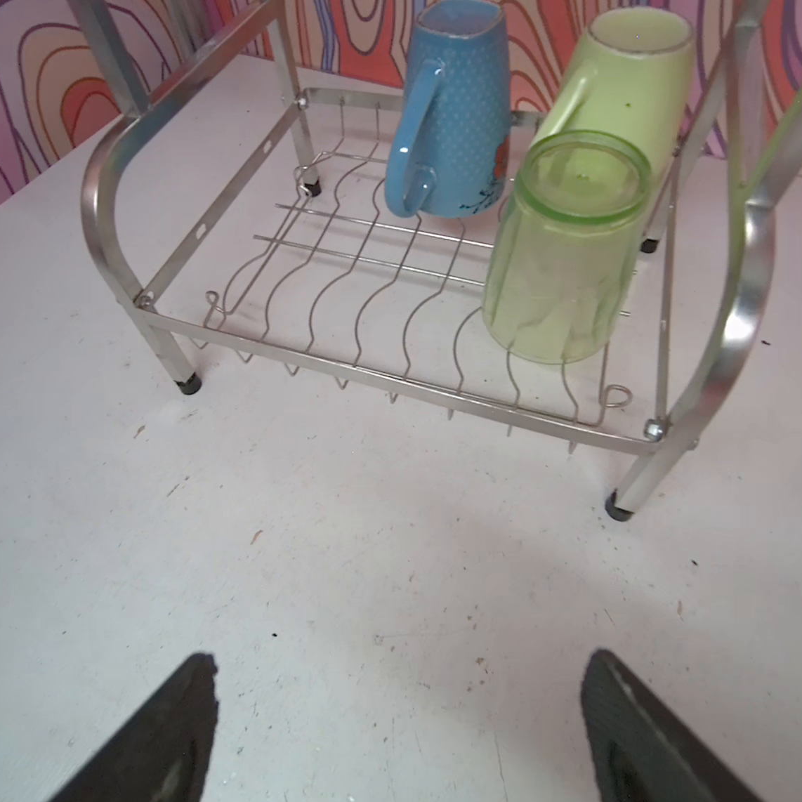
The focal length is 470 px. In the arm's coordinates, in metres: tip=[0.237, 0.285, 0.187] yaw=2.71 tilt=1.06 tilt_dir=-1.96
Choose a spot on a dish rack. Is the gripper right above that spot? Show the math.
Dish rack: pixel (109, 207)
Spot straight below the gripper: (415, 716)
Gap right in the picture ≈ -0.152 m
Gap up in the picture ≈ 0.216 m
Picture right, in the arm's axes = (cos(yaw), sin(yaw)) = (cos(2.71), sin(2.71)) = (-0.908, 0.418)
Picture up, in the arm's axes = (-sin(yaw), cos(yaw)) = (-0.418, -0.908)
Move = gap right * picture right + gap up * picture up = -0.152 * (-0.908, 0.418) + 0.216 * (-0.418, -0.908) = (0.048, -0.260) m
Target = tip + move = (0.237, 0.285) + (0.048, -0.260) = (0.285, 0.025) m
Distance to move = sqrt(0.048^2 + (-0.260)^2) = 0.264 m
Lined up (within 0.02 m)? 0.264 >= 0.02, so no
